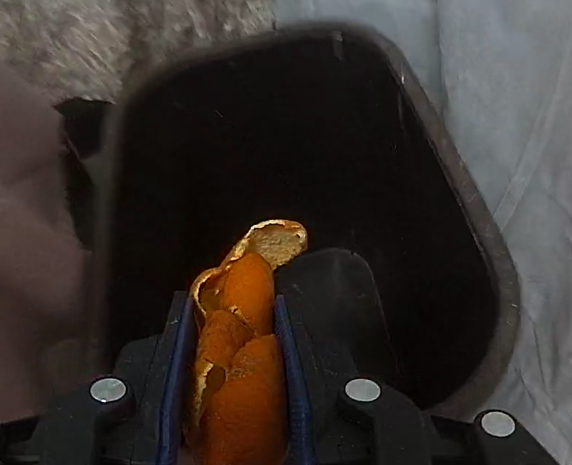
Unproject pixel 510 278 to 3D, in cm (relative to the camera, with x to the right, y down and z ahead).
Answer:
(10.3, 2.3, 18.8)

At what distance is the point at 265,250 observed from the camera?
145 mm

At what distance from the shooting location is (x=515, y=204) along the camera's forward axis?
236mm

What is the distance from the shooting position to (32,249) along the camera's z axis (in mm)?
197

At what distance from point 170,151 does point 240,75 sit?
0.085m

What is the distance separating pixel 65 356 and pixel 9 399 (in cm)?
5.9

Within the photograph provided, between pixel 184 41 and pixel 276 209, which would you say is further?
pixel 184 41

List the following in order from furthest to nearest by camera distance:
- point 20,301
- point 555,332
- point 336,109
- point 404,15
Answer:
1. point 336,109
2. point 404,15
3. point 555,332
4. point 20,301

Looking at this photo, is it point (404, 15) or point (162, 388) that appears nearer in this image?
point (162, 388)

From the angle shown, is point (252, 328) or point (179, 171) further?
point (179, 171)

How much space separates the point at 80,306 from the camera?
23.3 centimetres

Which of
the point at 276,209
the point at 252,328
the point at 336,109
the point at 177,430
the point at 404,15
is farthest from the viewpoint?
the point at 276,209

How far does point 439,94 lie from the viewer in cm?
31.1

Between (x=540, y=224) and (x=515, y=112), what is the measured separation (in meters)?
0.061

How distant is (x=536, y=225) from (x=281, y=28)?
0.235 m

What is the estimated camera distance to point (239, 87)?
348mm

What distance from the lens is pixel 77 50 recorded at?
0.633 metres

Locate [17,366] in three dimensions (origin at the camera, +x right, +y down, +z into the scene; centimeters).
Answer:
(-12.6, 6.8, 18.2)

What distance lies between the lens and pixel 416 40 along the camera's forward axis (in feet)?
1.044

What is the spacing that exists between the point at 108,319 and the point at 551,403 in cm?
26.6

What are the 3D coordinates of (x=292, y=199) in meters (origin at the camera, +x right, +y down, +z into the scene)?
(0.006, -0.033, 0.453)

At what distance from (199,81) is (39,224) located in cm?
18.4

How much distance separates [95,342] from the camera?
0.665ft
